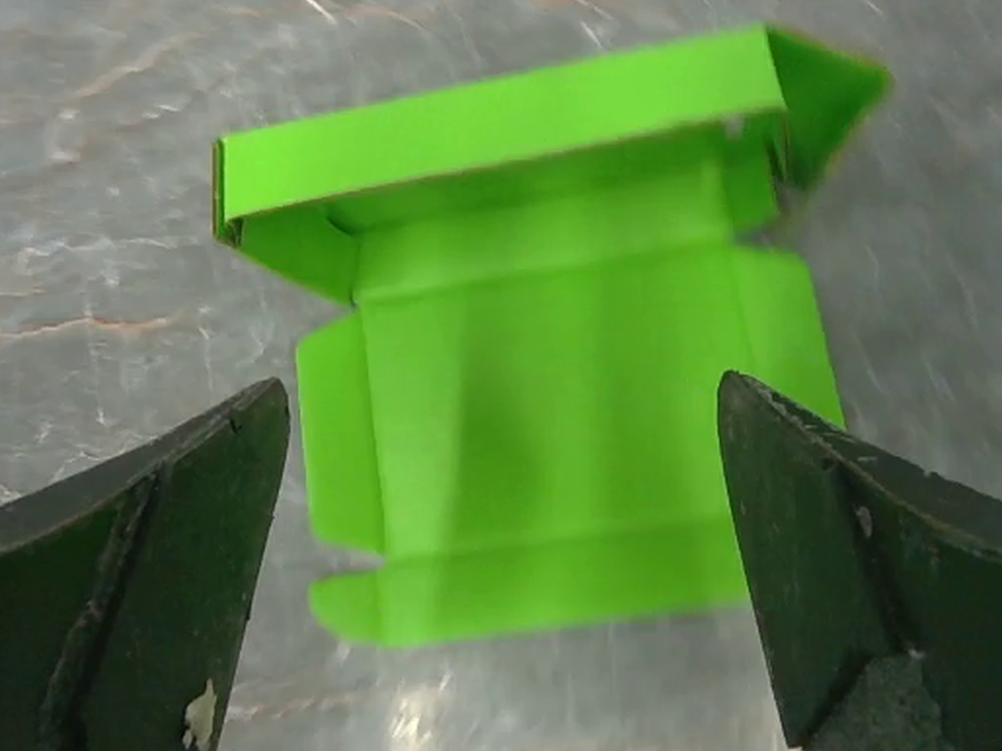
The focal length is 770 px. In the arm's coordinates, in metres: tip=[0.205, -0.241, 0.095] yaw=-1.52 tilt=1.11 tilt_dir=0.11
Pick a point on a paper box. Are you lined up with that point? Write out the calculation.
Paper box: pixel (525, 233)
Going straight down, the gripper lands at: (536, 431)
Offset right in the picture: about -0.002 m
Offset up in the picture: about 0.062 m
Picture right, in the arm's axes = (cos(yaw), sin(yaw)) = (cos(-1.52), sin(-1.52)) = (0.051, -0.999)
Picture up, in the arm's axes = (-sin(yaw), cos(yaw)) = (0.999, 0.051)
Move = offset right * picture right + offset up * picture up = -0.002 * (0.051, -0.999) + 0.062 * (0.999, 0.051) = (0.062, 0.005) m
Target = tip + move = (0.205, -0.241) + (0.062, 0.005) = (0.267, -0.236) m
Length of the move = sqrt(0.062^2 + 0.005^2) = 0.062 m
Lined up (within 0.02 m)? 0.062 >= 0.02, so no
